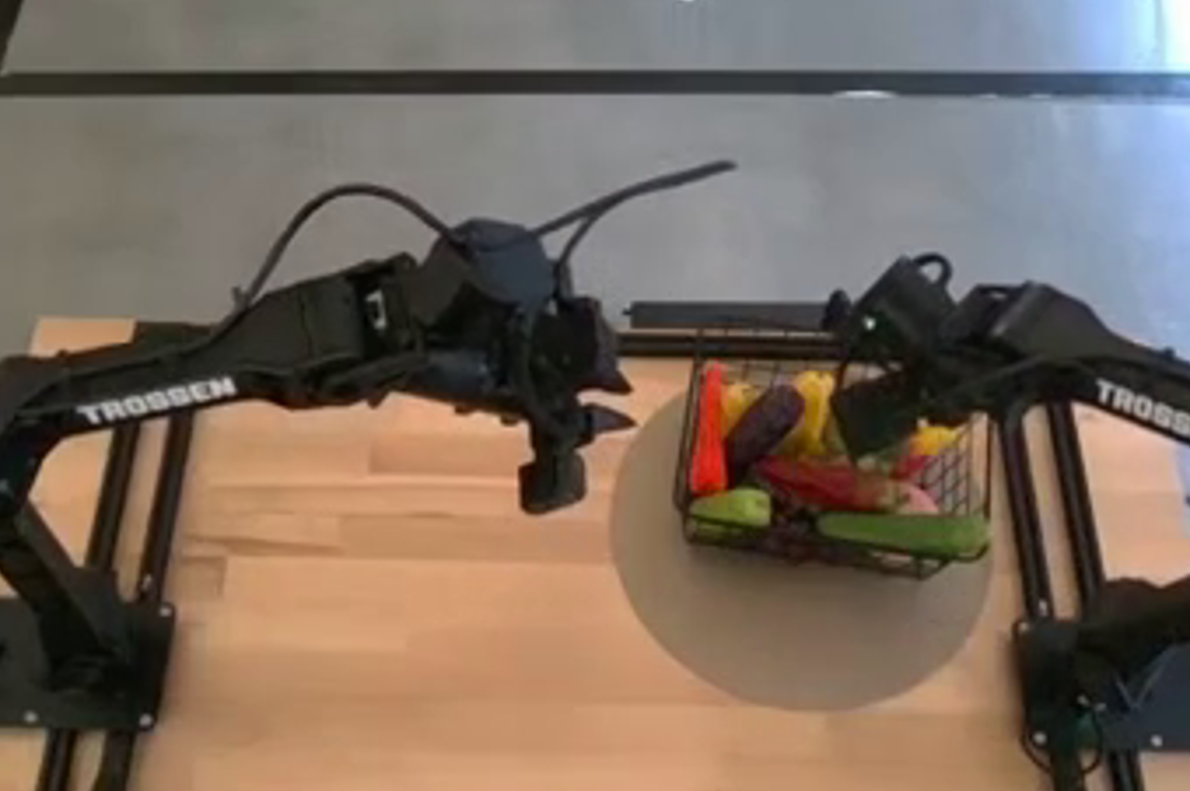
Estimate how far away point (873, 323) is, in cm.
84.7
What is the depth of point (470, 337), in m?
0.692
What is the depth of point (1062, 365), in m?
0.742
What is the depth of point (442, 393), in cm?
73.6
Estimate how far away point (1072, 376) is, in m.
0.747
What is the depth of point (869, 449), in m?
0.950
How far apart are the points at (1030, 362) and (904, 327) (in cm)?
10.9
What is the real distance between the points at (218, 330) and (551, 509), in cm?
24.9
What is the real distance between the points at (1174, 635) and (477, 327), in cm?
59.3
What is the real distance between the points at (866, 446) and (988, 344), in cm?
18.9
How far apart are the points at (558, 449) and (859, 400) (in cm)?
31.7
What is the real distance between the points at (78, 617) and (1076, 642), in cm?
82.1
